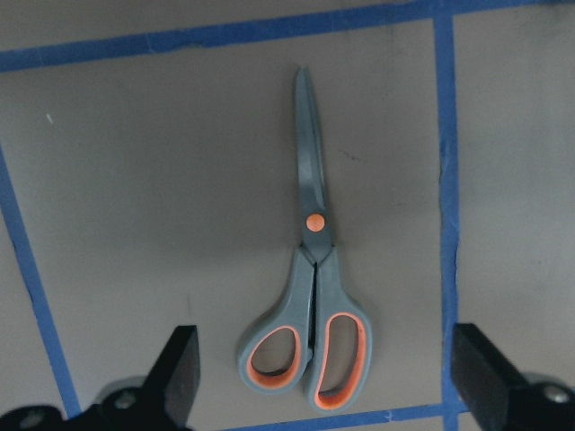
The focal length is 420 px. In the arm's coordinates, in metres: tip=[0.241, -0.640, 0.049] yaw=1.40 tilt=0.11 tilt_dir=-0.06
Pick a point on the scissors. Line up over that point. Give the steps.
Scissors: pixel (316, 296)
Going straight down, the gripper lands at: (311, 298)
Offset right in the picture ~ 0.003 m
Offset up in the picture ~ 0.001 m
Picture right, in the arm's axes = (cos(yaw), sin(yaw)) = (cos(1.40), sin(1.40)) = (0.170, 0.985)
Picture up, in the arm's axes = (-sin(yaw), cos(yaw)) = (-0.985, 0.170)
Move = offset right * picture right + offset up * picture up = 0.003 * (0.170, 0.985) + 0.001 * (-0.985, 0.170) = (0.000, 0.003) m
New position = tip + move = (0.241, -0.640) + (0.000, 0.003) = (0.241, -0.637) m
Length of the move = sqrt(0.000**2 + 0.003**2) = 0.003 m
Lined up to begin with (within 0.02 m)? 0.003 < 0.02, so yes
